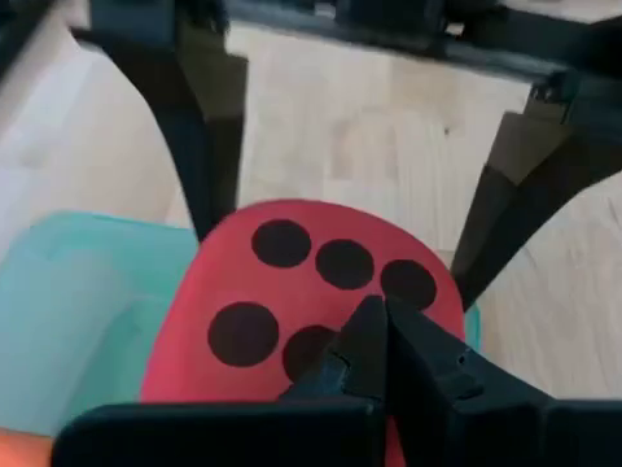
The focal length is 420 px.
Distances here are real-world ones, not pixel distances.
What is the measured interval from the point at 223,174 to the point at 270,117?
0.157m

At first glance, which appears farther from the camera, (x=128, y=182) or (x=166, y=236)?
(x=128, y=182)

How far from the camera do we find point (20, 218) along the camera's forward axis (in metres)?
0.251

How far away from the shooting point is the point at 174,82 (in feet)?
0.348

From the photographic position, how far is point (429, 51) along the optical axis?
103 millimetres

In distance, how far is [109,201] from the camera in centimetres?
25.2

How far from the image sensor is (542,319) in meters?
0.192

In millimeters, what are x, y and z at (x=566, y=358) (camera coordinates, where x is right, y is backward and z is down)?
(118, -182, 58)

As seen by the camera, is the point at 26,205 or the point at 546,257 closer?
the point at 546,257

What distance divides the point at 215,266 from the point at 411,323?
4.9 cm

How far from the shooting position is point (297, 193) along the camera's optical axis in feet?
0.795

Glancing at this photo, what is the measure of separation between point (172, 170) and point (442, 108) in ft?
0.567

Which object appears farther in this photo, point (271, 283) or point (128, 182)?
point (128, 182)

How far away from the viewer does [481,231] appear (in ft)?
0.426

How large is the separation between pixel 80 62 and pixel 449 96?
26.3 cm

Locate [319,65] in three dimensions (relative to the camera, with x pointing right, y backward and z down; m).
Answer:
(0.006, -0.295, -0.118)

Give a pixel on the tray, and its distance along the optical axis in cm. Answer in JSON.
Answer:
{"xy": [43, 311], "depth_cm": 22.1}

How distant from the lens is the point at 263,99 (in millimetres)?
284
